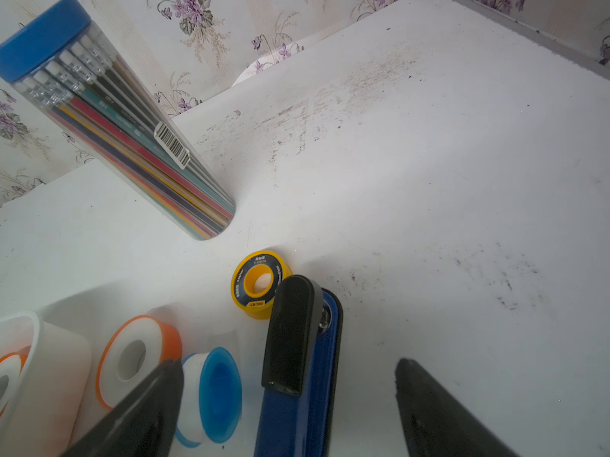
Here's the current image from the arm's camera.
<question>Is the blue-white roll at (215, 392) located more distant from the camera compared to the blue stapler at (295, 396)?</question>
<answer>Yes.</answer>
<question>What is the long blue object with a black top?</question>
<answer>A stapler</answer>
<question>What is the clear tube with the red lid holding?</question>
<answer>Pencils, but the lid is blue</answer>
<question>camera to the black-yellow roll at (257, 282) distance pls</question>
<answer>23.1 cm.</answer>
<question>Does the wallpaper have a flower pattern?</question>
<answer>Yes, purple flowers</answer>
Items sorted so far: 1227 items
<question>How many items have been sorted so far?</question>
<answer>So far, 1227 items have been sorted.</answer>
